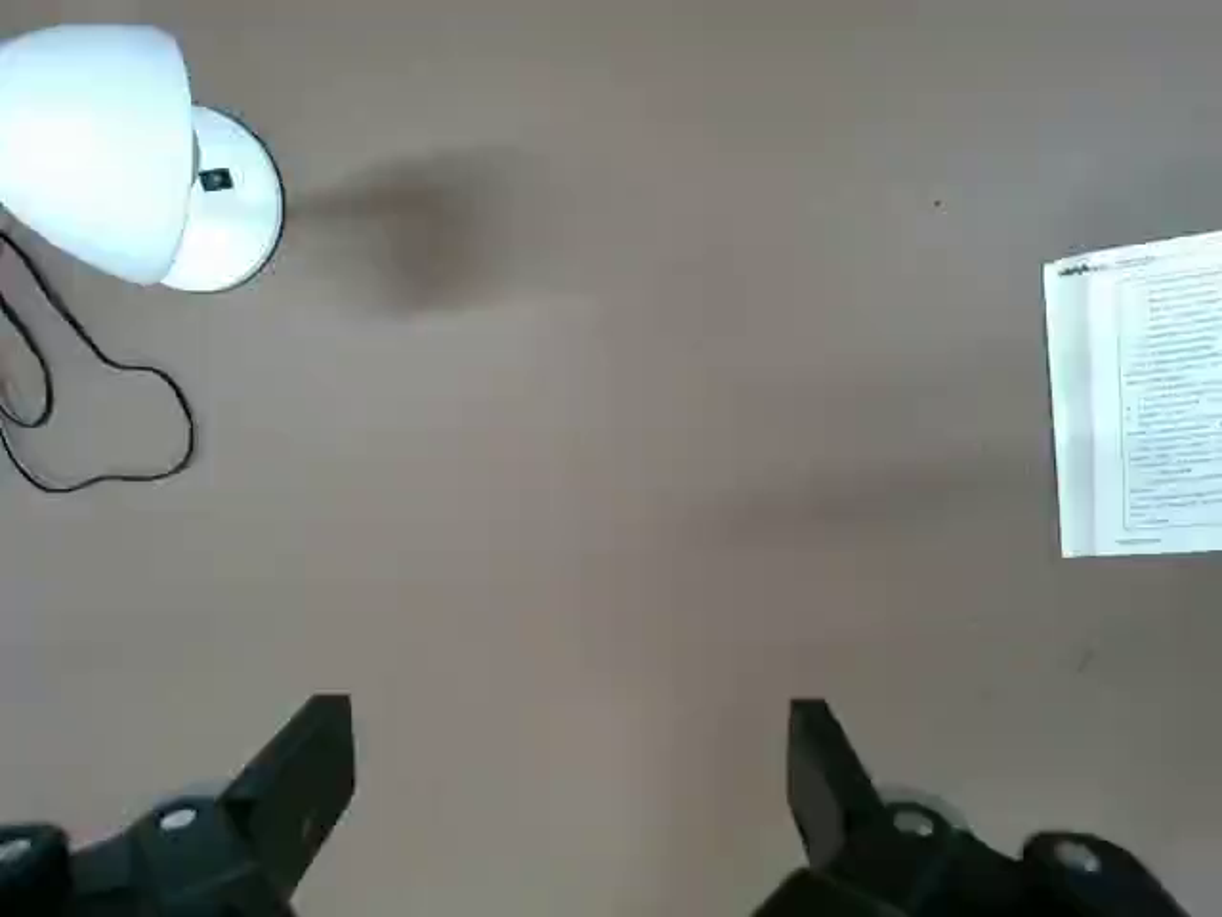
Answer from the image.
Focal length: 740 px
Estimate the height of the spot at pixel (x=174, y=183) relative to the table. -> Its height is 27.6 centimetres.
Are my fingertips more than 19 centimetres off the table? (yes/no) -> Yes
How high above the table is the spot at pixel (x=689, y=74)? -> Its height is 0.0 centimetres.
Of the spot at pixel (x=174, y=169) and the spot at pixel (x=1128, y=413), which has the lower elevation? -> The spot at pixel (x=1128, y=413) is lower.
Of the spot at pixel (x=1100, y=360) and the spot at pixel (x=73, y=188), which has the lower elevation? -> It's the spot at pixel (x=1100, y=360).
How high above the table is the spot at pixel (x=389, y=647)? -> It's 0.0 centimetres up.
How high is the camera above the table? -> It's 59.9 centimetres up.
